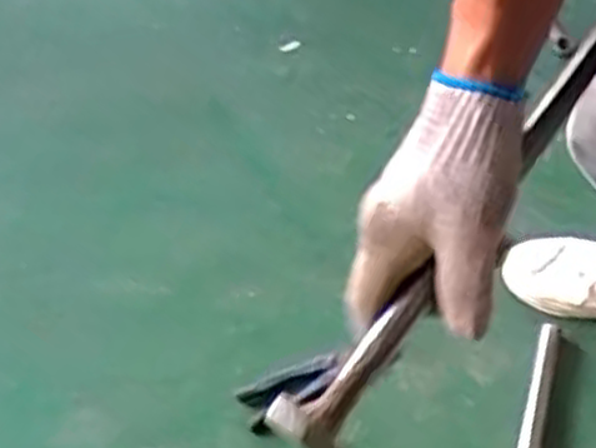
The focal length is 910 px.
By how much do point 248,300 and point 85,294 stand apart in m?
0.231

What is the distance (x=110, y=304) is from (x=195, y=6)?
1.730ft

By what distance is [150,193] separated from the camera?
1.366m

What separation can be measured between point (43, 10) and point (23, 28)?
0.045 m

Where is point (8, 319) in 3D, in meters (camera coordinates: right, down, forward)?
(-0.409, 0.135, 1.294)

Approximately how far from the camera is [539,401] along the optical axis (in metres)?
1.115

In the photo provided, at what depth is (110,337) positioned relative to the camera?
1.274 meters

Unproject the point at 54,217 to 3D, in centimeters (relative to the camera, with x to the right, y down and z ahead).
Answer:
(-37.0, -1.0, 139.2)

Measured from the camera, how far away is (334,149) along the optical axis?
1394mm

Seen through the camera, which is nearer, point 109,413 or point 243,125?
point 109,413

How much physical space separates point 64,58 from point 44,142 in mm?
148

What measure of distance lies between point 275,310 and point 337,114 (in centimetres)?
32.0

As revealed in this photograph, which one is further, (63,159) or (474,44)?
(63,159)

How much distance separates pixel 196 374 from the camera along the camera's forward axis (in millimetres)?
1252

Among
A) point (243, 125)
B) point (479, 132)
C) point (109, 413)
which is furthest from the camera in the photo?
point (243, 125)

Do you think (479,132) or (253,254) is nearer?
(479,132)

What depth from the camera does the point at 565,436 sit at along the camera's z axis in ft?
3.650

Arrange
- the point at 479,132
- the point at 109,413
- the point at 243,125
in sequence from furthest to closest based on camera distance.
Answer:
1. the point at 243,125
2. the point at 109,413
3. the point at 479,132

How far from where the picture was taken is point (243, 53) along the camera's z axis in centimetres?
147.4

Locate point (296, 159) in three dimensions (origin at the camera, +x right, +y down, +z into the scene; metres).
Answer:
(-0.002, -0.098, 1.391)

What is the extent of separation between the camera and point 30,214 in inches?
55.58

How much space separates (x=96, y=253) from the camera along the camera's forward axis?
132.5 cm

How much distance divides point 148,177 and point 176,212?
0.076 meters
